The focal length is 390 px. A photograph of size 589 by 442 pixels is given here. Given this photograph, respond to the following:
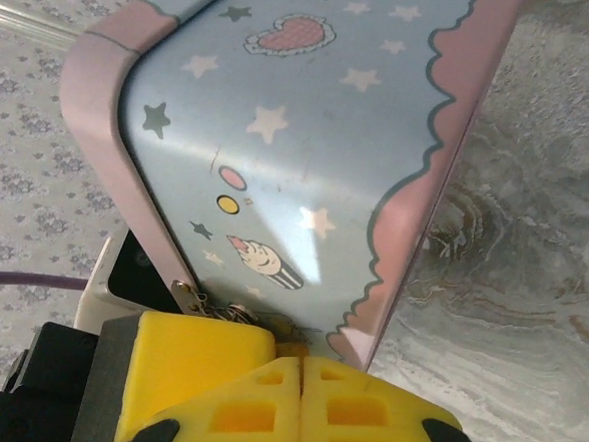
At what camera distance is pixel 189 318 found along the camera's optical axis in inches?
4.13

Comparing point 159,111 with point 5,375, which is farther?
point 5,375

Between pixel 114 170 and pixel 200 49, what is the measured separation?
0.030 meters

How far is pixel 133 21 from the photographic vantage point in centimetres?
7.5

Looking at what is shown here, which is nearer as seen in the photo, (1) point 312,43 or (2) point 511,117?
(1) point 312,43

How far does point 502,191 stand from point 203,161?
183 millimetres

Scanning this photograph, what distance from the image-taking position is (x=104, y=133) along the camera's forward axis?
73 millimetres

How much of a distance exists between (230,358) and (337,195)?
0.186ft

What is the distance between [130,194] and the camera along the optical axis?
0.087m

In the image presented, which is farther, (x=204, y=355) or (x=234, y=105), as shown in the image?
(x=204, y=355)

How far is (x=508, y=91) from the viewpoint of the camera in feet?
0.700

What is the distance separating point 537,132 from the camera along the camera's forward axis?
19.2 centimetres

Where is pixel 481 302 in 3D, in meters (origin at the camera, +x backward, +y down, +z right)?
(-0.201, 0.042, 0.097)

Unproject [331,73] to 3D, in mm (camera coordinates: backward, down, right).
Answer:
(-67, -25, 6)

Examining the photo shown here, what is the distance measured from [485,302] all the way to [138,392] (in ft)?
0.566

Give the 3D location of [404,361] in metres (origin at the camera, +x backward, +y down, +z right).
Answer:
(-0.243, 0.088, 0.069)

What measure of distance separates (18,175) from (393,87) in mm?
777

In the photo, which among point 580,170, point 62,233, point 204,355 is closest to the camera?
point 204,355

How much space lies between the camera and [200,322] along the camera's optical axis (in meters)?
0.103

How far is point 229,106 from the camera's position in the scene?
0.066 m

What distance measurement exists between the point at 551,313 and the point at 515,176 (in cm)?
7.0

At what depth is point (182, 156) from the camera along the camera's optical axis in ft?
0.233

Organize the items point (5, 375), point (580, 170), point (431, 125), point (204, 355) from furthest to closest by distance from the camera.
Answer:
1. point (5, 375)
2. point (580, 170)
3. point (204, 355)
4. point (431, 125)
